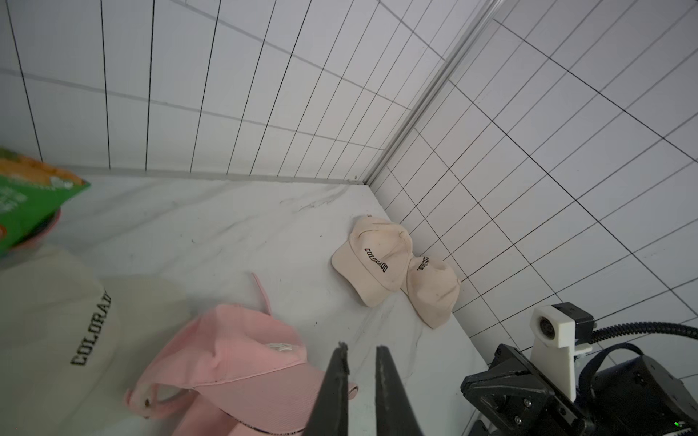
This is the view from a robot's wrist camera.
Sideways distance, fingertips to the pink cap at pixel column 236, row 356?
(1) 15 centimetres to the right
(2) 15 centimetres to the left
(2) 15 centimetres to the left

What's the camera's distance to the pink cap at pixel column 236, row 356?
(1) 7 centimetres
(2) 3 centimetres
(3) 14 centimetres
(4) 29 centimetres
(4) 29 centimetres

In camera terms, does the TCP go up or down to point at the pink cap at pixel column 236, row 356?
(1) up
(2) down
(2) down

